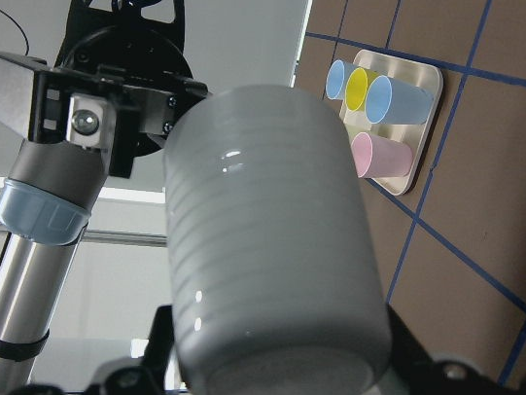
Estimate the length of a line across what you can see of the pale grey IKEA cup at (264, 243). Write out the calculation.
Physical span: about 6.0 cm
Endpoints: (168, 251), (369, 235)
Span in pixels = sqrt((369 - 168)^2 + (251 - 235)^2) = 202 px
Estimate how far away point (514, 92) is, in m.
0.565
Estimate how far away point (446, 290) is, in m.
0.639
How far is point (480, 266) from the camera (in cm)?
58.6
